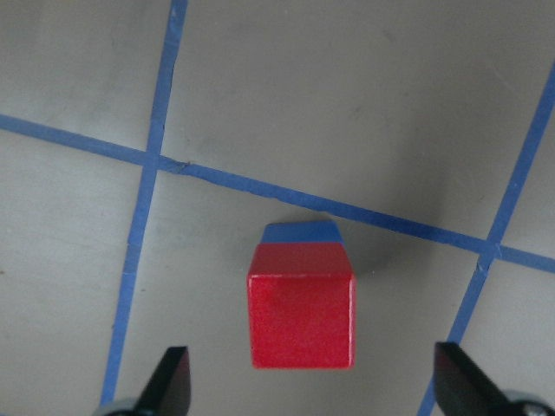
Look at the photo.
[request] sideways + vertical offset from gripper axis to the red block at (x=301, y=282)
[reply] The alignment correction needed for the red block at (x=301, y=282) in the tool frame is 0.2 cm to the left and 2.1 cm up.
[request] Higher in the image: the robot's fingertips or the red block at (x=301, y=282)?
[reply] In the image, the red block at (x=301, y=282) appears higher than the robot's fingertips.
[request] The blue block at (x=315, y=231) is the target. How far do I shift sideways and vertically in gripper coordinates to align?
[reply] Go 1.0 cm to the right and 3.3 cm up.
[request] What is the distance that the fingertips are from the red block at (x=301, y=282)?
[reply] Looks like 3.4 cm.
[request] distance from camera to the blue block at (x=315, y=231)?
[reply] Looks like 25.0 cm.
